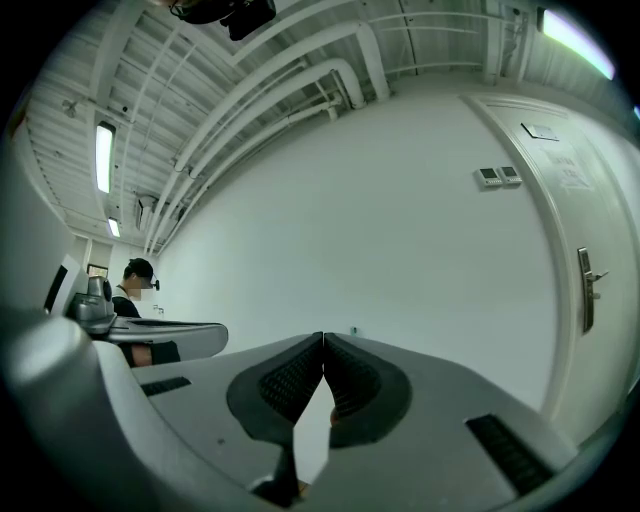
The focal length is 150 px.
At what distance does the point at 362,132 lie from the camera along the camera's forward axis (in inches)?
28.32

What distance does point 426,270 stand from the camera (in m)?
0.45

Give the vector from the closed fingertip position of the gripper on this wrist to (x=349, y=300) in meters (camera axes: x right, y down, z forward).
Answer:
(0.115, 0.118, 0.443)

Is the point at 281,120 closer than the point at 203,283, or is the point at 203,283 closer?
the point at 281,120

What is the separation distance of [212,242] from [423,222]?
1.57 m

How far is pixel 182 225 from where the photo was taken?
6.883 ft

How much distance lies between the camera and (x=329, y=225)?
670 mm

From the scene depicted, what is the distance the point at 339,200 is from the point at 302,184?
28.8cm

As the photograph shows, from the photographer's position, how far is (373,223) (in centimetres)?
57.6

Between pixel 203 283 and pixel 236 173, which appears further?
pixel 236 173

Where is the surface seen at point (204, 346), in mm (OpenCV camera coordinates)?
(-115, 90, 113)

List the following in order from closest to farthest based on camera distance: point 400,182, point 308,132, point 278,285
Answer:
point 400,182 → point 278,285 → point 308,132

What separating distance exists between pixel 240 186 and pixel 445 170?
1478 millimetres

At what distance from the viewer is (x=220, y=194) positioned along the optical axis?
142.5cm

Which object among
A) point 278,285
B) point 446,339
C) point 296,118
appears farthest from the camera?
point 296,118

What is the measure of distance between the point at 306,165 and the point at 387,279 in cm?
80.0

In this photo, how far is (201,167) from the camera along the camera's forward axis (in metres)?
1.13

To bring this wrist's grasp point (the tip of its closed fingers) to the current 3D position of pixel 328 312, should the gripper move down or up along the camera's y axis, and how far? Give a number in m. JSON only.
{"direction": "down", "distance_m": 0.175}

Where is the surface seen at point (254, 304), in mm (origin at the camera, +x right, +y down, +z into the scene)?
(-371, 276, 784)

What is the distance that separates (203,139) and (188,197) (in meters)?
1.10

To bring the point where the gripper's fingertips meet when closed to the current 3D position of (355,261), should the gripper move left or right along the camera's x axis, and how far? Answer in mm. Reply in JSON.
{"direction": "right", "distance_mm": 142}

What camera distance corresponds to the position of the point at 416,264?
46.8cm

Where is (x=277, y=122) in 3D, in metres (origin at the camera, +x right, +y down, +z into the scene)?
(-0.315, -0.969, 0.867)

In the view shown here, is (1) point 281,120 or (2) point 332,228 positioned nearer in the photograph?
(2) point 332,228

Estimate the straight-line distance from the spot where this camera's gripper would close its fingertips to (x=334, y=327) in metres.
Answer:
0.50

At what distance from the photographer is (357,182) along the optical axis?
2.151 feet

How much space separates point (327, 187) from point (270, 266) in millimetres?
509
